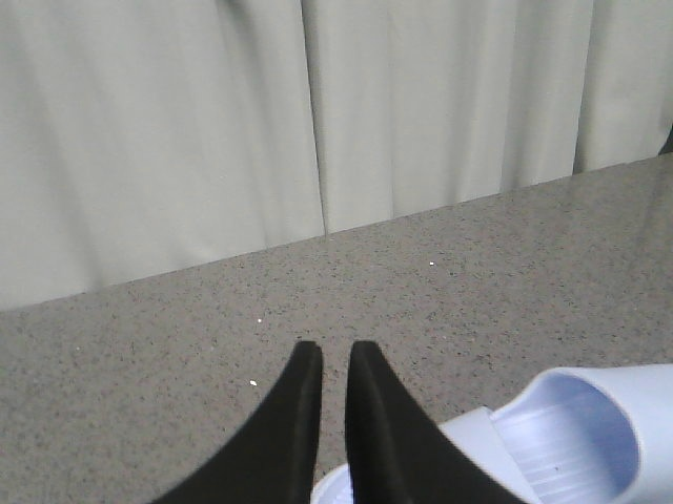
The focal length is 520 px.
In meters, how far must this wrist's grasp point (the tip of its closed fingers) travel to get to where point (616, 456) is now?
0.252

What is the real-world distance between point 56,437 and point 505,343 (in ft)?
1.180

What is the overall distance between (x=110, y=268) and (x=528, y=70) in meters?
0.546

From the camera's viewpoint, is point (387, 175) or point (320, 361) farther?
point (387, 175)

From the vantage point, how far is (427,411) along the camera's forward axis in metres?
0.391

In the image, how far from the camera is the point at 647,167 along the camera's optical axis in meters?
0.782

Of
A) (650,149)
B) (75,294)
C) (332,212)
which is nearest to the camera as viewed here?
(75,294)

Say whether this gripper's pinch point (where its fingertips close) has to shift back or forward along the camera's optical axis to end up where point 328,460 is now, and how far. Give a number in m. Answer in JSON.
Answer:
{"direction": "forward", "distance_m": 0.239}

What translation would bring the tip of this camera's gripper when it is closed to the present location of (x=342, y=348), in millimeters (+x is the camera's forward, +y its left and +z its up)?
(334, -5, -69)

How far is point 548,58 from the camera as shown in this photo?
2.127ft

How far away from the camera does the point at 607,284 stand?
527 millimetres

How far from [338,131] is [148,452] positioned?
0.354m

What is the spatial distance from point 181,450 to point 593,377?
0.272 metres

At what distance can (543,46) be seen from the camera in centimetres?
64.4

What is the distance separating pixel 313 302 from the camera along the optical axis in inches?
19.91

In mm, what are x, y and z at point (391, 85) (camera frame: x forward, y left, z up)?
(572, -60, 161)

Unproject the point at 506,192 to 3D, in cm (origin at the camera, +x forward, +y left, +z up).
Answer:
(71.4, -23.2, 5.3)

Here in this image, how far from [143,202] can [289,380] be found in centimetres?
47.1

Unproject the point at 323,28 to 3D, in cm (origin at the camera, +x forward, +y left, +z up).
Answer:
(50.5, 1.3, 19.6)

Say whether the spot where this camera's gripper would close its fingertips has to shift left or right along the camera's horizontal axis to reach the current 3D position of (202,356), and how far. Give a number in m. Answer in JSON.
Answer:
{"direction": "left", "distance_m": 0.114}

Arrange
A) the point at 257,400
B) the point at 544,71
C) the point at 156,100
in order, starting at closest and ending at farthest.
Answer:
the point at 257,400
the point at 156,100
the point at 544,71

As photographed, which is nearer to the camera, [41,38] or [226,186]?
[41,38]

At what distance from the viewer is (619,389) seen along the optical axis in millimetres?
286

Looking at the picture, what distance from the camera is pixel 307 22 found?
0.502 metres

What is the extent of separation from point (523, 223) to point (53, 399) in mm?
524

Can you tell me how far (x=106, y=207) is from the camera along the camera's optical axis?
0.510 m

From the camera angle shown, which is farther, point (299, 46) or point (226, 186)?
point (226, 186)
